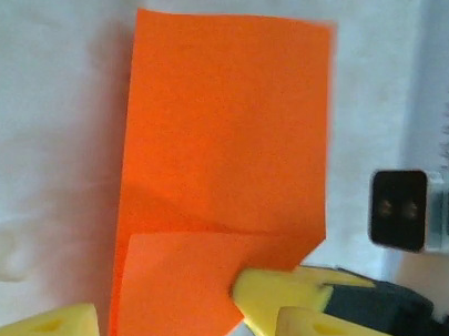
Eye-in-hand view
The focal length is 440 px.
The paper at 225,142 sits on which side of the fingers, left or right? Reply in plain English.
Answer: The lateral correction needed for the paper at 225,142 is to the right.
Tell me the along-axis distance from the gripper's tips to the paper at 225,142. Answer in millimeters. Reply in plain English.
Answer: The fingertips would draw level with the paper at 225,142 after a forward move of 120 millimeters.
